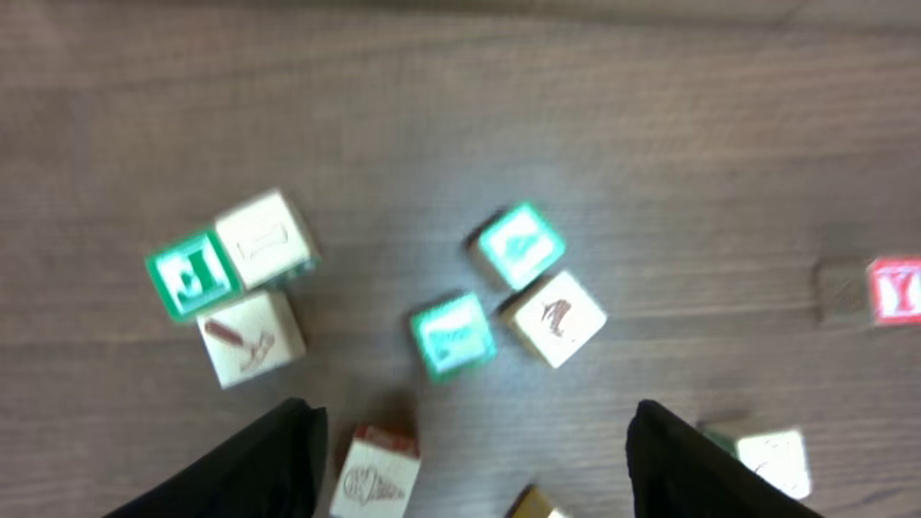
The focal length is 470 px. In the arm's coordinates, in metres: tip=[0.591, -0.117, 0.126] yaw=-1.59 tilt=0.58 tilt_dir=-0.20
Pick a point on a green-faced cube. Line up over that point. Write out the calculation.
Green-faced cube: at (452, 335)
Where the gripper would land: (430, 367)
Offset right in the image ≈ 0.009 m
Offset up in the image ≈ 0.013 m
Image right, in the arm's axes = (cos(yaw), sin(yaw)) = (cos(-1.59), sin(-1.59)) = (-0.019, -1.000)
Image up, in the arm's axes = (-sin(yaw), cos(yaw)) = (1.000, -0.019)
Move = offset right × image right + offset up × image up = 0.009 × (-0.019, -1.000) + 0.013 × (1.000, -0.019) = (0.013, -0.009) m
Target = tip + move = (0.591, -0.117) + (0.013, -0.009) = (0.604, -0.126) m
Distance to move = √(0.013² + (-0.009)²) = 0.016 m
Already lined up (within 0.02 m)? 0.016 < 0.02, so yes
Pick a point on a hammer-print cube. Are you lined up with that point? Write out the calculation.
Hammer-print cube: at (264, 235)
Where the gripper would land: (430, 367)
Offset right in the image ≈ -0.070 m
Offset up in the image ≈ 0.054 m
Image right, in the arm's axes = (cos(yaw), sin(yaw)) = (cos(-1.59), sin(-1.59)) = (-0.019, -1.000)
Image up, in the arm's axes = (-sin(yaw), cos(yaw)) = (1.000, -0.019)
Move = offset right × image right + offset up × image up = -0.070 × (-0.019, -1.000) + 0.054 × (1.000, -0.019) = (0.055, 0.069) m
Target = tip + move = (0.591, -0.117) + (0.055, 0.069) = (0.646, -0.048) m
Distance to move = √(0.055² + 0.069²) = 0.088 m
Lined up (within 0.02 m)? 0.088 ≥ 0.02, so no
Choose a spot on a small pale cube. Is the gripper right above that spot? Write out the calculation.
Small pale cube: at (251, 333)
Where the gripper would land: (430, 367)
Offset right in the image ≈ -0.073 m
Offset up in the image ≈ 0.014 m
Image right, in the arm's axes = (cos(yaw), sin(yaw)) = (cos(-1.59), sin(-1.59)) = (-0.019, -1.000)
Image up, in the arm's axes = (-sin(yaw), cos(yaw)) = (1.000, -0.019)
Move = offset right × image right + offset up × image up = -0.073 × (-0.019, -1.000) + 0.014 × (1.000, -0.019) = (0.015, 0.073) m
Target = tip + move = (0.591, -0.117) + (0.015, 0.073) = (0.606, -0.044) m
Distance to move = √(0.015² + 0.073²) = 0.075 m
Lined up (within 0.02 m)? 0.075 ≥ 0.02, so no
